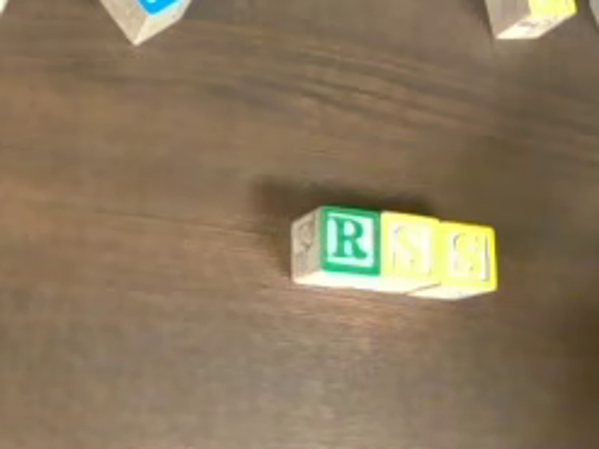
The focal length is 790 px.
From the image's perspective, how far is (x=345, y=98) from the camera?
0.413 metres

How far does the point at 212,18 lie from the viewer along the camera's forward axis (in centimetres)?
39.2

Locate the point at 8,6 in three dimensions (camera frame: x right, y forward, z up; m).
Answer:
(-0.133, 0.349, 0.100)

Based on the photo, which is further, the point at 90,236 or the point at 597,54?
the point at 597,54

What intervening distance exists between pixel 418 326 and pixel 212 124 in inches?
5.56

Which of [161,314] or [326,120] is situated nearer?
[161,314]

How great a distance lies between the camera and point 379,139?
0.416 metres

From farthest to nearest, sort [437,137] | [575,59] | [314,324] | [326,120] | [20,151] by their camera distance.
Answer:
[575,59] > [437,137] > [326,120] > [314,324] > [20,151]

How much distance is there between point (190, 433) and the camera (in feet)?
1.108

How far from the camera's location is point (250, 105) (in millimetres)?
389

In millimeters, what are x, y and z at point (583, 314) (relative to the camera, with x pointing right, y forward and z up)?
(149, 444, -49)

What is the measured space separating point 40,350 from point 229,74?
16.2cm

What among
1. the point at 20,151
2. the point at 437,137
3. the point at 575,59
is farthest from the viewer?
the point at 575,59

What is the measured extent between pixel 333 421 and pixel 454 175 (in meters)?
0.147

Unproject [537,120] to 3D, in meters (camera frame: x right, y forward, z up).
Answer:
(0.129, 0.463, 0.057)

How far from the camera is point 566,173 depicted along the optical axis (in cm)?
46.3

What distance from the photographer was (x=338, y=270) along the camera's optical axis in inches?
13.91

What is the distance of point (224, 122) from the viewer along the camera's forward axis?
0.380m

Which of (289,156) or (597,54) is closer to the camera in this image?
(289,156)

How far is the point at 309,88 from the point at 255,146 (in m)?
0.045

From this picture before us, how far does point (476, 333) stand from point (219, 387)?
0.140m

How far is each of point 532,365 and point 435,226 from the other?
3.95 inches

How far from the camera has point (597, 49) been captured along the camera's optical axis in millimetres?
496
